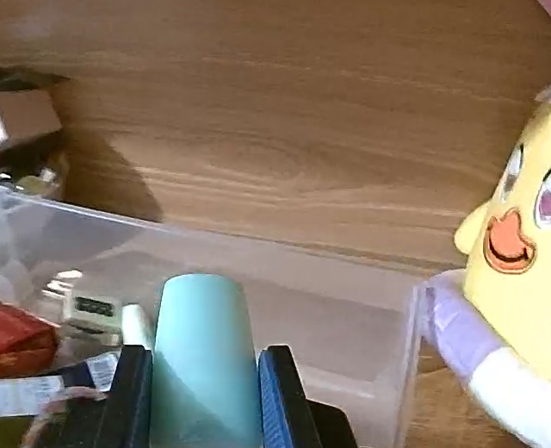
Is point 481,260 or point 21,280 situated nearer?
point 481,260

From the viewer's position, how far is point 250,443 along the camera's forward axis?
0.10 meters

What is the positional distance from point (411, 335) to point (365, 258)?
16.3 cm

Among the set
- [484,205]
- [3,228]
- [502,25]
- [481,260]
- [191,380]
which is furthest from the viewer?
[484,205]

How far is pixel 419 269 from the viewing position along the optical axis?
14.71 inches

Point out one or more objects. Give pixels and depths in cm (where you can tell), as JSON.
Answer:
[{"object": "small tube", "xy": [205, 420], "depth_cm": 10.6}, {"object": "bin", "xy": [390, 342]}]

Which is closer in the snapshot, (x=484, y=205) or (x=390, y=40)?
(x=390, y=40)

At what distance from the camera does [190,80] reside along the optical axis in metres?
0.34

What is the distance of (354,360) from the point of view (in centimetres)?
28.0

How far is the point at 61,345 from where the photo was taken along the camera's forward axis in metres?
0.28

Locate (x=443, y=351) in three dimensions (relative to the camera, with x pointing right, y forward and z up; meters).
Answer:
(0.075, 0.222, -0.055)

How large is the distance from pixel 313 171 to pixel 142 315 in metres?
0.15

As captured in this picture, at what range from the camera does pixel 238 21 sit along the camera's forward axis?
0.31 metres

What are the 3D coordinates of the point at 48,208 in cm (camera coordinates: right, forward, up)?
(-12.8, 28.3, 0.9)

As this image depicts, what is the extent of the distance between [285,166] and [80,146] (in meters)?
0.16

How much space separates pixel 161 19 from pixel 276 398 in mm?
286

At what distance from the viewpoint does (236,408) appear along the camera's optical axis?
108mm

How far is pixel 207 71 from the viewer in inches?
13.17
